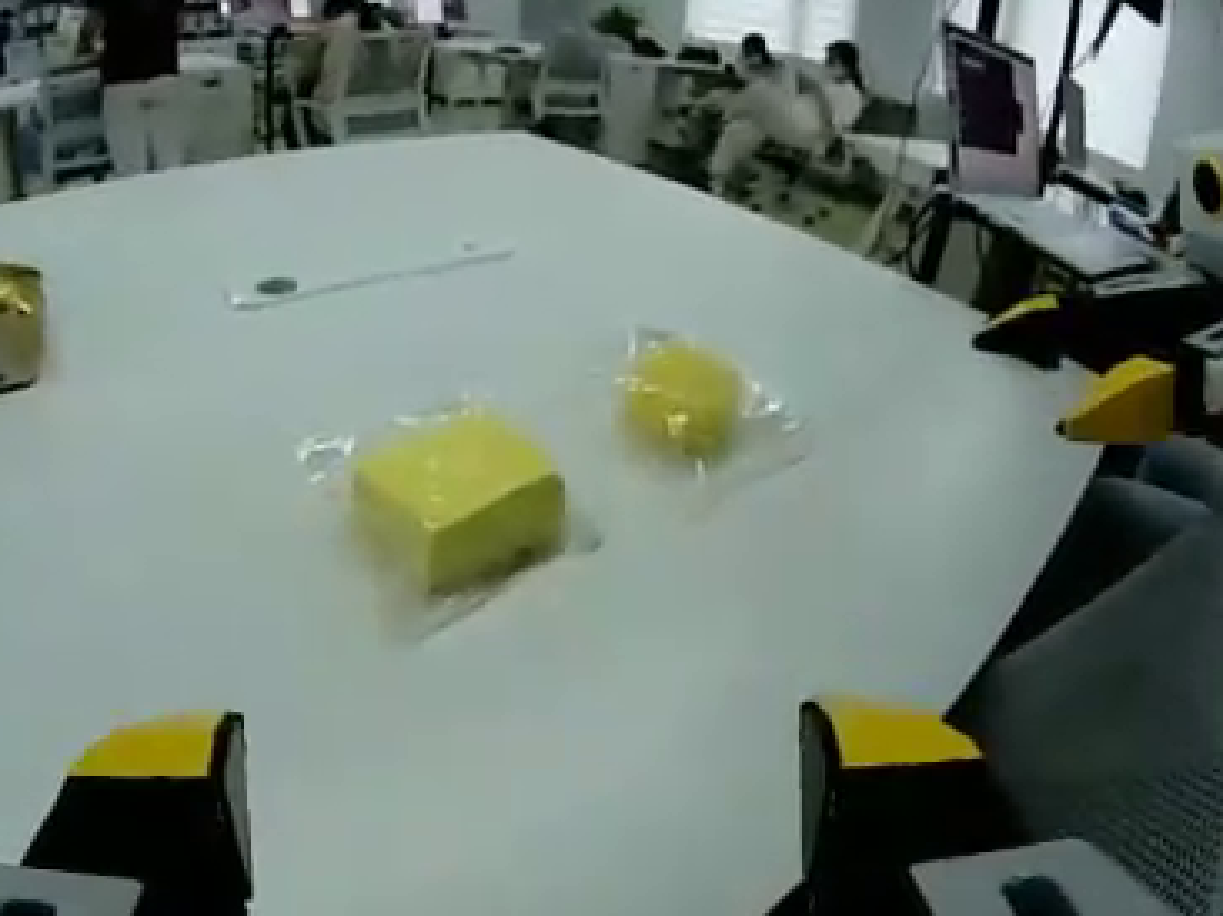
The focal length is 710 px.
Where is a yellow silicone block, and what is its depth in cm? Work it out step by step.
Location: (462, 496)
Opposite edges: (367, 536), (552, 467)
Apparent size = sqrt((552 - 367)^2 + (536 - 467)^2) = 197 px
Actual size ≈ 10.1 cm
Distance = focal length * actual size / apparent size = 710 * 10.1 / 197 = 36.4 cm
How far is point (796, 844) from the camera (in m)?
0.22
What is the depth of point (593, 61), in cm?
400.8
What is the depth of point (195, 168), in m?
1.03
